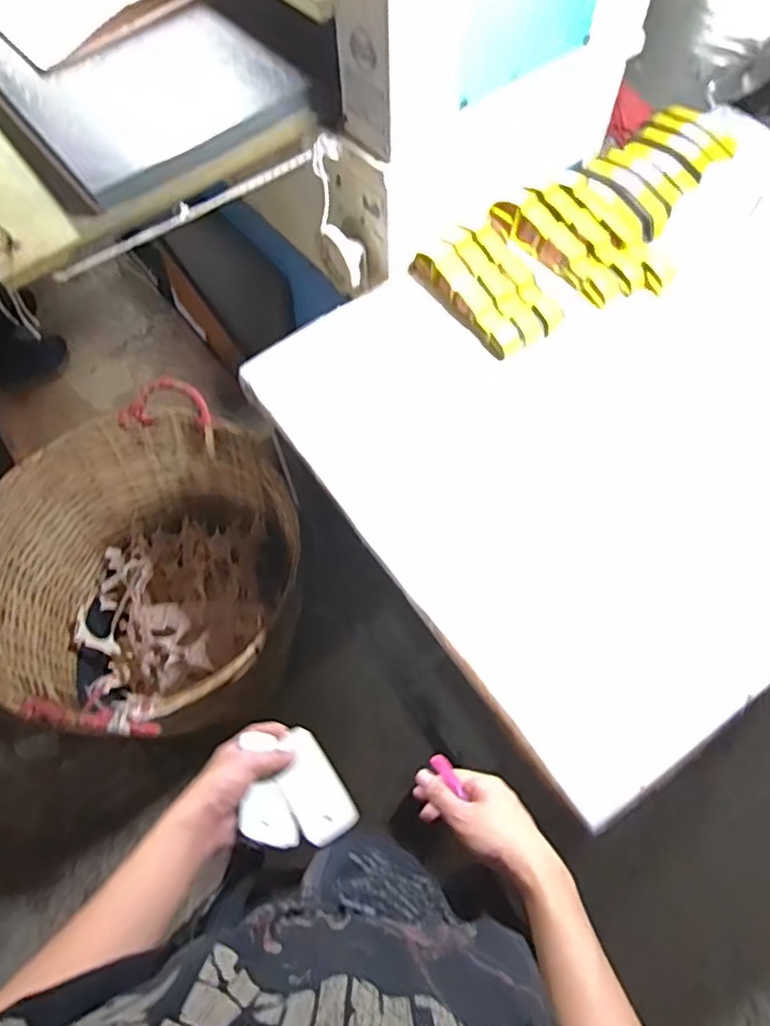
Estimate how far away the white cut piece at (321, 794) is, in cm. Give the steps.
Endpoints: (284, 736), (339, 838)
True span: about 11.8 cm
Apparent span = sqrt((339 - 284)^2 + (838 - 736)^2) = 116 px
Focal length: about 620 px
Depth = focal length * true span / apparent span = 620 * 11.8 / 116 = 63.1 cm
